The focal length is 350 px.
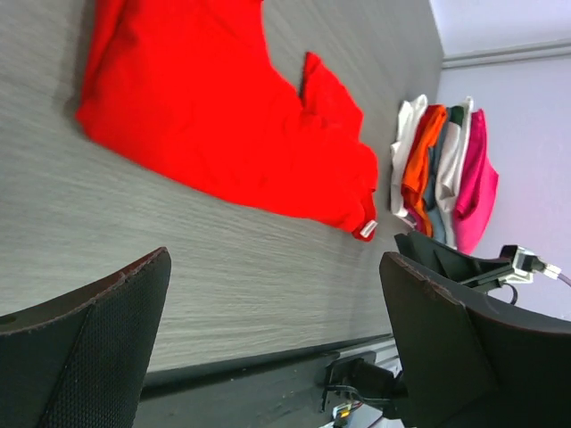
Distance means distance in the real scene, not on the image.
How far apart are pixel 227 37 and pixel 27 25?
126 mm

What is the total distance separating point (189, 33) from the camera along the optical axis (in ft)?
0.72

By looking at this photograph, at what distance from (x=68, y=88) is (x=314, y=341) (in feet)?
1.31

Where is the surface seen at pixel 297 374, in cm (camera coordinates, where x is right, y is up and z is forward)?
(1.4, -20.0, 44.2)

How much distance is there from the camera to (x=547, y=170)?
0.75 m

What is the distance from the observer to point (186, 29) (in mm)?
216

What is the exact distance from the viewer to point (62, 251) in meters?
0.20

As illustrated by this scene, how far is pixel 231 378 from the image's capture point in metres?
0.34

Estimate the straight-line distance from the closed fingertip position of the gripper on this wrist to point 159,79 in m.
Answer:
0.14

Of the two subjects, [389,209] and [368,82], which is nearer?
[368,82]

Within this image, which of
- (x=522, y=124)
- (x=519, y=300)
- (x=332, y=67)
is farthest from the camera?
(x=522, y=124)

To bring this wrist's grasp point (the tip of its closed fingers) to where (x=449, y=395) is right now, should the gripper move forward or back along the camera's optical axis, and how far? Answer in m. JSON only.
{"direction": "back", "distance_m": 0.057}

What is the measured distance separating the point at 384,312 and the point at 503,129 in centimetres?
52.1

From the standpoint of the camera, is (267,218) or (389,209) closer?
(267,218)

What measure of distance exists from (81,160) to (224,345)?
8.03 inches

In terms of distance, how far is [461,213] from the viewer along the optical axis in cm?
56.6

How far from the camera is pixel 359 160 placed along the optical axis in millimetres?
476

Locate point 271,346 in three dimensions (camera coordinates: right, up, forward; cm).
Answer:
(-1.6, -14.5, 38.8)

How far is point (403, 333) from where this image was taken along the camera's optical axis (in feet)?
0.41

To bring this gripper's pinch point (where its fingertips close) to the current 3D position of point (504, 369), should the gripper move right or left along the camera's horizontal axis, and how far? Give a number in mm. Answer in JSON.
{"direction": "right", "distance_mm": 47}

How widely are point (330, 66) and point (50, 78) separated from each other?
31.3 centimetres

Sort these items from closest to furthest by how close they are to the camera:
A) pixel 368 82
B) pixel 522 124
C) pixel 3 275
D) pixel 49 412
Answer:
pixel 49 412 → pixel 3 275 → pixel 368 82 → pixel 522 124

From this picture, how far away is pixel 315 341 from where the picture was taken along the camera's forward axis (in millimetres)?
472

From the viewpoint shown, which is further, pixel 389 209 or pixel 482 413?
pixel 389 209

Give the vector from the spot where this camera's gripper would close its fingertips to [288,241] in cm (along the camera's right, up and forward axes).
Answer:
(0.6, -1.0, 24.1)

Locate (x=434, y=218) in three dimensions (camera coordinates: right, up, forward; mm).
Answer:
(265, -4, 626)

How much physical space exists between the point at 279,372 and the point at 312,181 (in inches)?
8.83
